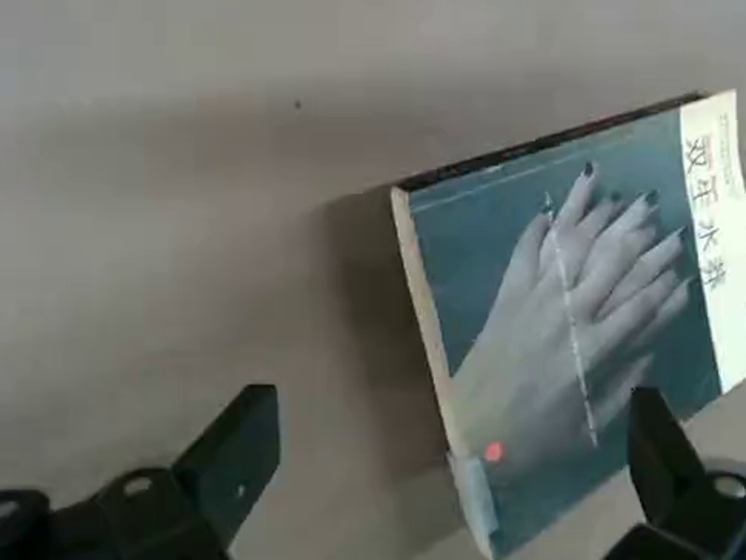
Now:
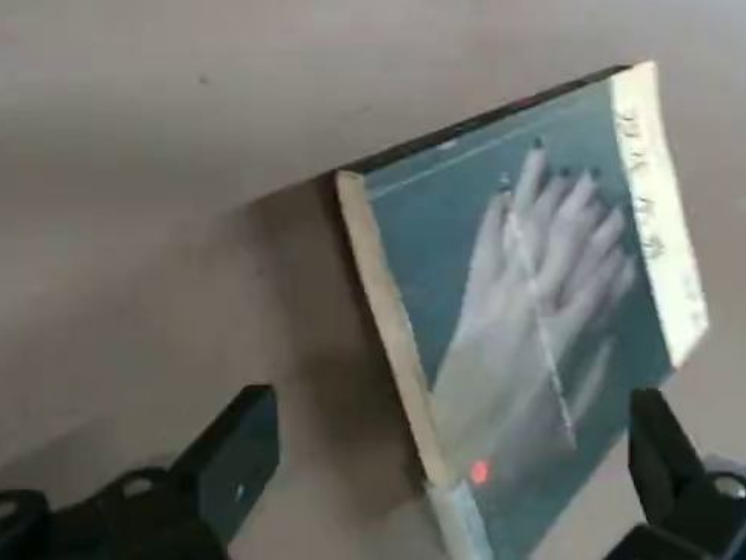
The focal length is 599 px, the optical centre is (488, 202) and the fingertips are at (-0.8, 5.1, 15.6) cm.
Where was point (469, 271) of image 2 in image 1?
[503, 279]
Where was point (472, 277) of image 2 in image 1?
[505, 285]
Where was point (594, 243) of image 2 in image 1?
[642, 264]
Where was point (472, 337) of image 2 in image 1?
[499, 336]
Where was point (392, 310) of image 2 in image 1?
[426, 305]
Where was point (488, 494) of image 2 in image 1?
[500, 472]
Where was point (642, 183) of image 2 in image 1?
[706, 211]
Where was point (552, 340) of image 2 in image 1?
[584, 348]
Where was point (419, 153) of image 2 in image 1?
[464, 174]
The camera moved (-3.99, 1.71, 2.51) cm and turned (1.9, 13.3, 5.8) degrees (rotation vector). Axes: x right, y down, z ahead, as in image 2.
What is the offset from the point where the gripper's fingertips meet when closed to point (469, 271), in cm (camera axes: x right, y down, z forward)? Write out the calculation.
Same point in image 1: (503, 279)
Lens distortion: small
Without the rotation = (503, 279) rotated by (-1.9, -13.3, -5.8) degrees = (371, 306)
Shift in x = 371 - 469 = -98 px
Pixels from centre = 371 - 488 = -117 px
Depth = (focal length × move right - pixels from centre × move ahead) / shift = (599 × (-3.99) - (-117) × 2.51) / (-98) = (-2390.01 - (-293.67)) / (-98) = -2096.34 / (-98) = 21.4 cm
Right of the camera = (x - centre x) × depth / focal length = (469 - 488) × 21.4 / 599 = -0.7 cm
Down from the camera = (y - centre y) × depth / focal length = (271 - 202) × 21.4 / 599 = 2.5 cm
Offset = (right, down, depth) - fingertips = (-0.7, 2.5, 21.4) - (-0.8, 5.1, 15.6) = (0.1, -2.6, 5.8) cm
Would the fingertips close on that exact spot? no
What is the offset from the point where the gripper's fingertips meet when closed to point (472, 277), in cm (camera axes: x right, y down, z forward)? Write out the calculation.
Same point in image 1: (505, 285)
Lens distortion: small
Without the rotation = (505, 285) rotated by (-1.9, -13.3, -5.8) degrees = (374, 312)
Shift in x = 374 - 472 = -98 px
Pixels from centre = 374 - 488 = -114 px
Depth = (focal length × move right - pixels from centre × move ahead) / shift = (599 × (-3.99) - (-114) × 2.51) / (-98) = (-2390.01 - (-286.14)) / (-98) = -2103.87 / (-98) = 21.5 cm
Right of the camera = (x - centre x) × depth / focal length = (472 - 488) × 21.5 / 599 = -0.6 cm
Down from the camera = (y - centre y) × depth / focal length = (277 - 202) × 21.5 / 599 = 2.7 cm
Offset = (right, down, depth) - fingertips = (-0.6, 2.7, 21.5) - (-0.8, 5.1, 15.6) = (0.2, -2.4, 5.9) cm
Would the fingertips close on that exact spot? no
